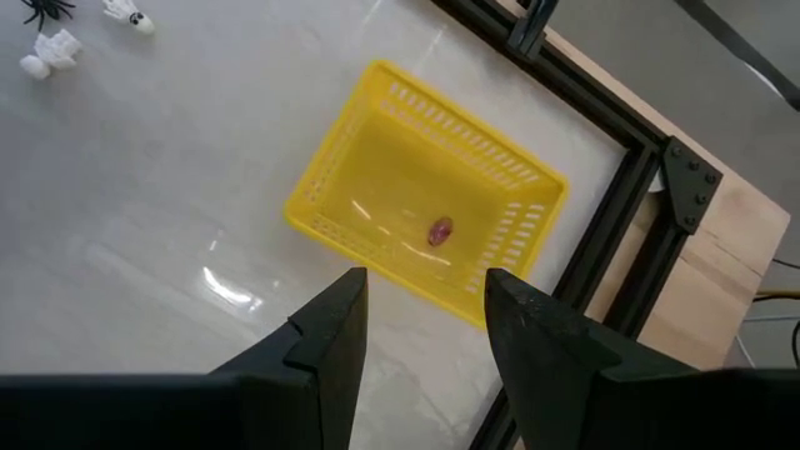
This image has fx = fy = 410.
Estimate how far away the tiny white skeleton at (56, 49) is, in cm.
25.3
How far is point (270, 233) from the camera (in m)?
0.285
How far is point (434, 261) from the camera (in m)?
0.306
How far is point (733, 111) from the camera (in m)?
1.480
